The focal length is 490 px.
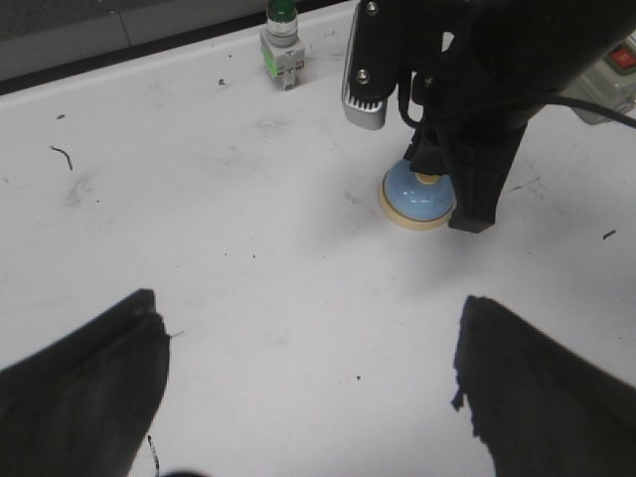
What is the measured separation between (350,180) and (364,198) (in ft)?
0.07

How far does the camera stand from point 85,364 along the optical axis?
78 mm

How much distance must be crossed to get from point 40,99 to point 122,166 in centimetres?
11.0

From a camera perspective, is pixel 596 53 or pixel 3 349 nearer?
pixel 596 53

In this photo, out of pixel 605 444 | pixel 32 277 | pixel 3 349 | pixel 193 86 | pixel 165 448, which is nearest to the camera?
pixel 605 444

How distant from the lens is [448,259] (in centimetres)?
39.2

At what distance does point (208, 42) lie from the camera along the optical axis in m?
0.49

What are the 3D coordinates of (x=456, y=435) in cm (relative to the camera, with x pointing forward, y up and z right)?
(32.8, -14.7, 9.2)

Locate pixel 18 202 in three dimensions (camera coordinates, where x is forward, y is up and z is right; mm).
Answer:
(394, 11, -241)

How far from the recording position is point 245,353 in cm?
34.7

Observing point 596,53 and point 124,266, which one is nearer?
point 596,53

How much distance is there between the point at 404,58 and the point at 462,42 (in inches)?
1.18

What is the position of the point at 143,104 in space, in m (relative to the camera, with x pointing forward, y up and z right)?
(0.450, 0.102, -0.161)

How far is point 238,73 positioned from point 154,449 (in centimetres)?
33.2

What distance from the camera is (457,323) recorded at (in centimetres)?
36.6

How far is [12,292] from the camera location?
14.10 inches

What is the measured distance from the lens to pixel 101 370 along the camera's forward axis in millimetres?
81

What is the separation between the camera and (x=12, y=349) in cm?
33.9

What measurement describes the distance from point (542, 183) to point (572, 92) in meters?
0.10

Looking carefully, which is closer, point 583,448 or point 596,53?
point 583,448

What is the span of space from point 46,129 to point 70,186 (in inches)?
2.62

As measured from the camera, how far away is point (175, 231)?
0.39m

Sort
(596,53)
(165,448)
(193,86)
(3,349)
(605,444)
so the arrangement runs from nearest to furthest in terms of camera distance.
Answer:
(605,444) → (596,53) → (165,448) → (3,349) → (193,86)
